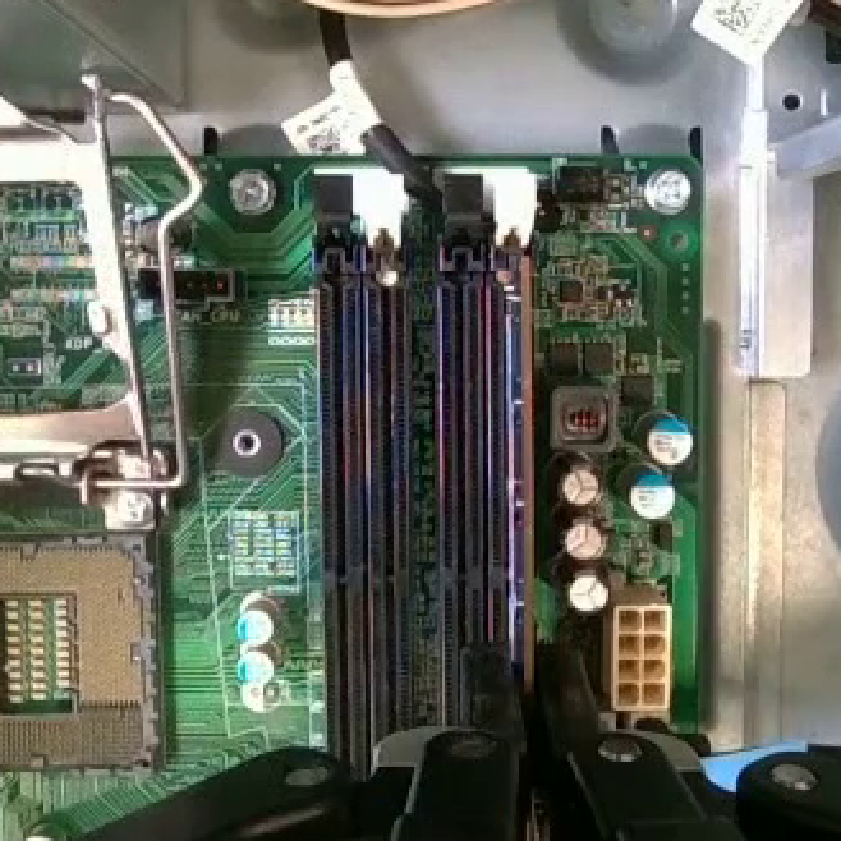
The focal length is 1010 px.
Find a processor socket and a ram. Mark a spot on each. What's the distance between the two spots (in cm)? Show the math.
Processor socket: pixel (31, 650), depth ≈ 17.8 cm
Ram: pixel (520, 479), depth ≈ 16.7 cm
Difference across the image ≈ 9.1 cm
Depth difference = 17.8 - 16.7 = 1.1 cm
Straight-line distance = √(difference across the image² + depth difference²) = √(9.1² + 1.1²) = 9.2 cm
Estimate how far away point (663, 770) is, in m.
0.113
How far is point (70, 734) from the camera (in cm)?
17.9
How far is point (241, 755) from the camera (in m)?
0.182
